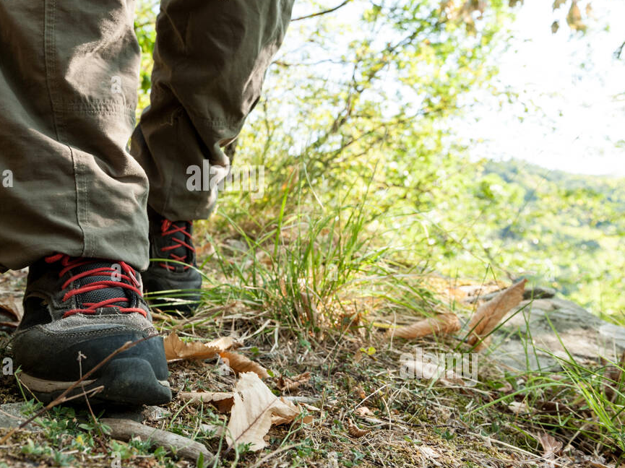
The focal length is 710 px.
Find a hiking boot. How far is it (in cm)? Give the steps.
Location: (89, 335)
Edge pixels: (29, 269), (153, 404)
Size in the image = √((153 - 29)² + (404 - 269)²) = 183 px
Physical size ≈ 14.1 cm
Distance from the camera = focal length × physical size / size in the image = 710 × 14.1 / 183 = 54.7 cm
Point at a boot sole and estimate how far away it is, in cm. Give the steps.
Location: (105, 386)
Edge pixels: (24, 386), (169, 383)
Size in the image = √((169 - 24)² + (386 - 383)²) = 145 px
Physical size ≈ 10.4 cm
Distance from the camera = focal length × physical size / size in the image = 710 × 10.4 / 145 = 50.9 cm
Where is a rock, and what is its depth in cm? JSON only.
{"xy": [555, 337], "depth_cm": 98.0}
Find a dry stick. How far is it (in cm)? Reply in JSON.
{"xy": [65, 392], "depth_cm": 46.5}
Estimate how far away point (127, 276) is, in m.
0.588
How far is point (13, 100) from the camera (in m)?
0.557
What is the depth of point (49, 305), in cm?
57.0
